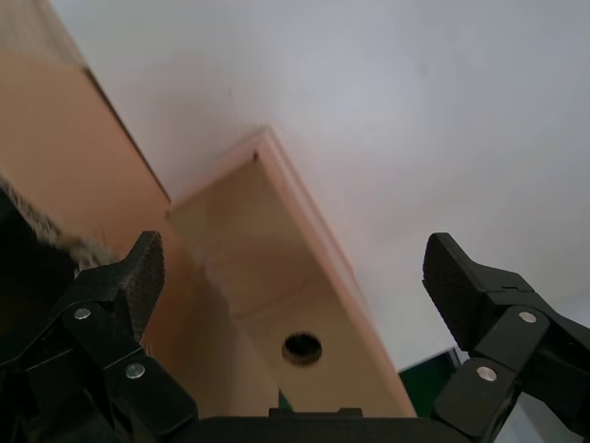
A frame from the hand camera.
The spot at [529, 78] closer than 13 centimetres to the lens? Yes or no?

No.

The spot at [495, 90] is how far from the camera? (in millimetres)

263 millimetres.

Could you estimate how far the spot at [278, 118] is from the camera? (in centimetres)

25.4 centimetres.

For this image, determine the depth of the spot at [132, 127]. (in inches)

9.6 inches.

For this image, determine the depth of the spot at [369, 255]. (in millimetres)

289 millimetres.

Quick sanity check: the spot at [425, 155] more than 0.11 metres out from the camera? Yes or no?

Yes.

